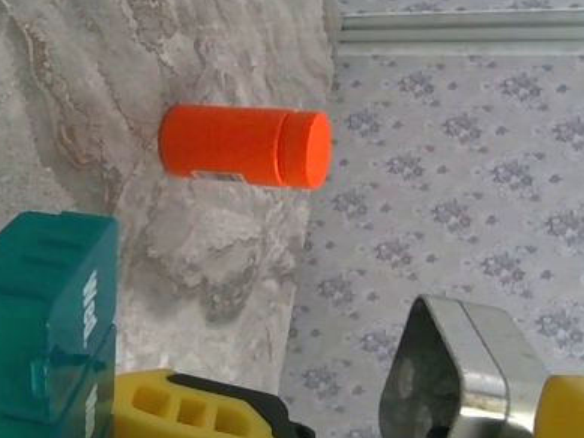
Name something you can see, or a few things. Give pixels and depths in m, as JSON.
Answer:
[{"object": "box", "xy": [35, 381], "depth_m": 0.101}, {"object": "orange cylindrical bottle", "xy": [245, 146], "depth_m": 0.380}]

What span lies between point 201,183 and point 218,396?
0.31 metres

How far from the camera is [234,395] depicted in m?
0.18

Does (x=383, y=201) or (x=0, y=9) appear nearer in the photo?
(x=0, y=9)

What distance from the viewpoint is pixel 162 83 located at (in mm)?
398

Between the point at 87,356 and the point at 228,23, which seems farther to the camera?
the point at 228,23

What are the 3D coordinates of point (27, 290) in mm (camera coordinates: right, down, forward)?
(-46, 13, 100)

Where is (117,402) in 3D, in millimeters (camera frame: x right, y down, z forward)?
(-48, 50, 159)

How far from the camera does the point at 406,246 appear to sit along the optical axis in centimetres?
76.4

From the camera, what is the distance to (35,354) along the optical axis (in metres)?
0.10

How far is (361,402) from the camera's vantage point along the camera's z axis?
0.74 metres

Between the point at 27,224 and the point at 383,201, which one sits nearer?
the point at 27,224

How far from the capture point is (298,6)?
0.62 m

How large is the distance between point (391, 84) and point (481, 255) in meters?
0.26

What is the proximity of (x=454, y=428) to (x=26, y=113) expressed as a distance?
253 millimetres

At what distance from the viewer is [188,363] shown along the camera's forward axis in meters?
0.48

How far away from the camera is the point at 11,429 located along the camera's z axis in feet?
0.35

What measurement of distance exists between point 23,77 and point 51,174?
55 mm
